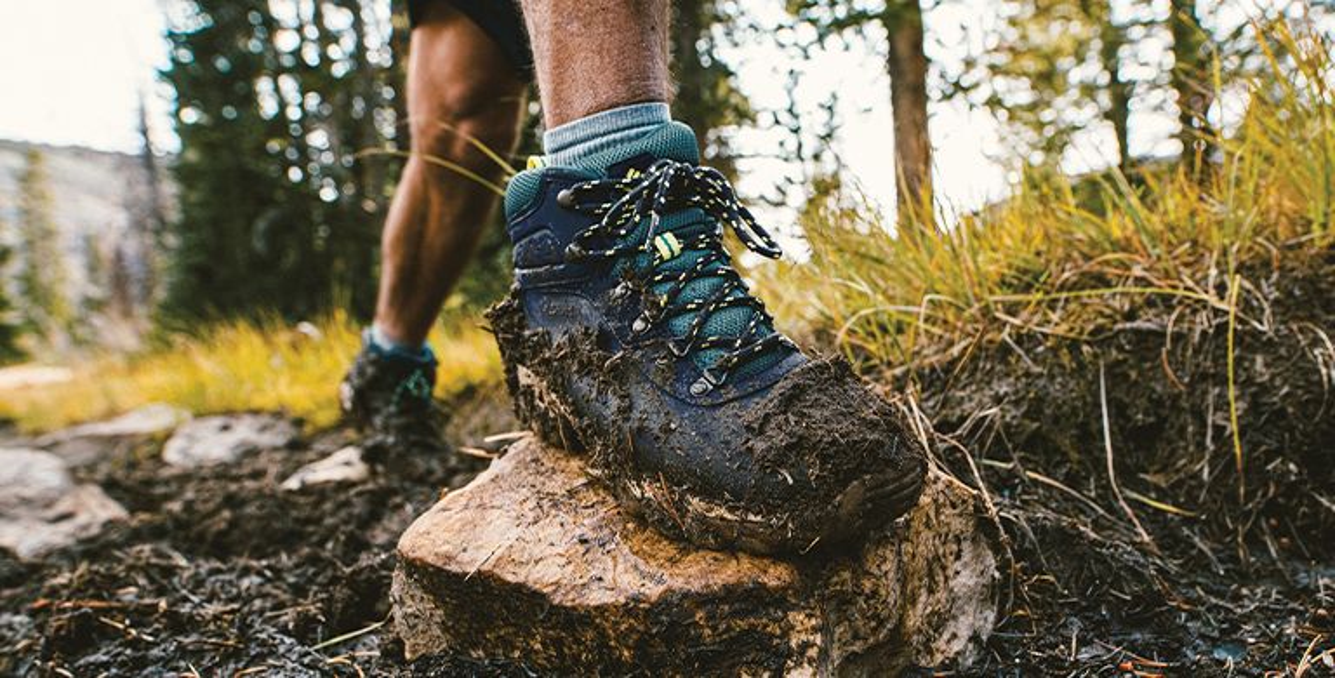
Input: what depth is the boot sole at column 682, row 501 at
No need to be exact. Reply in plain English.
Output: In camera coordinates, the boot sole at column 682, row 501 has a depth of 56cm.
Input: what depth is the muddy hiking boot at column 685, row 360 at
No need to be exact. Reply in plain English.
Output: In camera coordinates, the muddy hiking boot at column 685, row 360 has a depth of 57cm.
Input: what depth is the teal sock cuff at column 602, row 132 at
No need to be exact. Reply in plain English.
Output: In camera coordinates, the teal sock cuff at column 602, row 132 has a depth of 60cm.
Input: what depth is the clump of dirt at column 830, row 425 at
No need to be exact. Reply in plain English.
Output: In camera coordinates, the clump of dirt at column 830, row 425 has a depth of 53cm.
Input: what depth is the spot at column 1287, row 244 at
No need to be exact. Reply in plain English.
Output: In camera coordinates, the spot at column 1287, row 244 has a depth of 86cm.
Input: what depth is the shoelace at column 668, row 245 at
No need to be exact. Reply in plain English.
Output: In camera coordinates, the shoelace at column 668, row 245 has a depth of 59cm.
